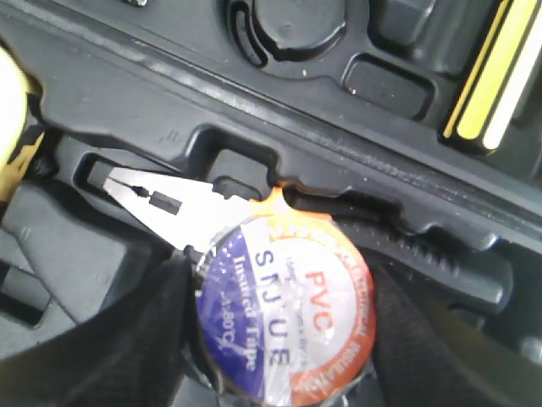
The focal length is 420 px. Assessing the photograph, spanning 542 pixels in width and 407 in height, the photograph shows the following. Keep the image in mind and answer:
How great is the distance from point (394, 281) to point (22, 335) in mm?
135

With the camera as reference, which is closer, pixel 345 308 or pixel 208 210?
pixel 345 308

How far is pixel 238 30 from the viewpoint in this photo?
15.5 cm

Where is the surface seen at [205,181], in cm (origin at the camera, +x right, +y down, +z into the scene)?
(-2.5, -0.2, 15.8)

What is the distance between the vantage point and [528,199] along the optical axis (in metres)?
0.147

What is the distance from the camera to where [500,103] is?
154 mm

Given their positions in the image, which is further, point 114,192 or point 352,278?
point 114,192

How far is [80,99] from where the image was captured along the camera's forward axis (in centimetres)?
14.8

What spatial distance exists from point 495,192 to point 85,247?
144mm

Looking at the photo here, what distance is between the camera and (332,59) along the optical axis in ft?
0.522

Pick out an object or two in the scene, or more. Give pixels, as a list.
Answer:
- small tape roll (284, 300)

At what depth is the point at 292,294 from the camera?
94mm

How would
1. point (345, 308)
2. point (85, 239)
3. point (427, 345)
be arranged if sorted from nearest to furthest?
point (427, 345) → point (345, 308) → point (85, 239)

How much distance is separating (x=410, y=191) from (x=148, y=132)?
94mm

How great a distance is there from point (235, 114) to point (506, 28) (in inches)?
4.19

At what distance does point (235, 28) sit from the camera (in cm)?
15.5

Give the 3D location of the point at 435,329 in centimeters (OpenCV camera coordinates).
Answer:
(3.2, 2.8, 8.2)

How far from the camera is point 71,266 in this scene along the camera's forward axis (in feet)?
0.478
